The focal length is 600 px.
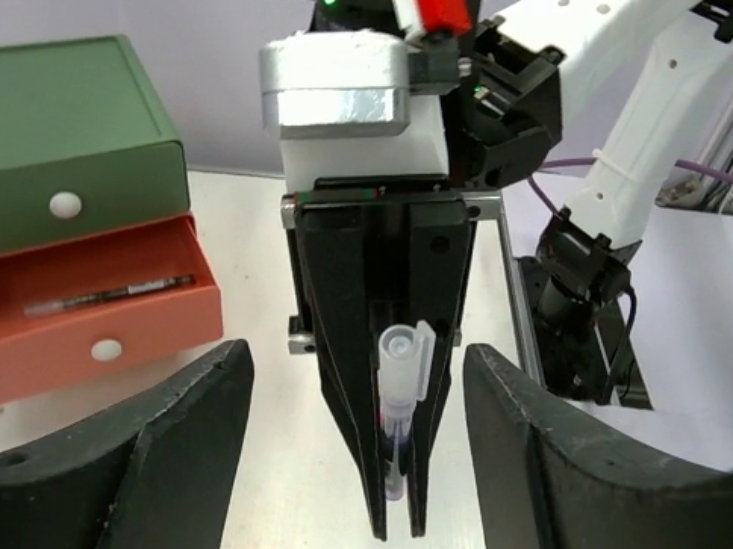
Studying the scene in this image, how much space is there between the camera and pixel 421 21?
174mm

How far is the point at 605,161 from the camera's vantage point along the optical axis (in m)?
0.52

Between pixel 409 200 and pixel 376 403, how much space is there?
0.07 metres

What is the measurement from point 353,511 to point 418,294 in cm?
33.3

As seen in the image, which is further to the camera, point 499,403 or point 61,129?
point 61,129

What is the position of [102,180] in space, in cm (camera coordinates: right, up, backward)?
(-19.9, 7.1, -45.1)

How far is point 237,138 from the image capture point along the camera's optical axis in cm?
84.3

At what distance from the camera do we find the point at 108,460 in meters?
0.08

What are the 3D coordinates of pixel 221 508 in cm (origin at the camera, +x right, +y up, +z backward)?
(-3.1, -5.0, -12.6)

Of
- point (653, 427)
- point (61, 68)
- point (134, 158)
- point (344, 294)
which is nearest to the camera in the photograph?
point (344, 294)

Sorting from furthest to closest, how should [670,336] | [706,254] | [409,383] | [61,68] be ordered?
1. [706,254]
2. [670,336]
3. [61,68]
4. [409,383]

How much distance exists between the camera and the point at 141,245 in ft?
1.87

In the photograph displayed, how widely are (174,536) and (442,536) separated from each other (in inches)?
16.87

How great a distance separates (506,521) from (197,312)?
403 millimetres

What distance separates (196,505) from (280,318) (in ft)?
1.73

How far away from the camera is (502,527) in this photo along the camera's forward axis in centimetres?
10.2

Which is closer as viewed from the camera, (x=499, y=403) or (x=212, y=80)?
(x=499, y=403)

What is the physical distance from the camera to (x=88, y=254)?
0.55 m

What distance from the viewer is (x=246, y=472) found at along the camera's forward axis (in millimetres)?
503

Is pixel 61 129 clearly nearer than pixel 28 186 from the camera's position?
No

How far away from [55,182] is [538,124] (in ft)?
1.12

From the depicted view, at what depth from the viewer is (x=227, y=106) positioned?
0.81 metres

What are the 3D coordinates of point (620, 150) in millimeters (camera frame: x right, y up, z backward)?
(215, 105, -502)
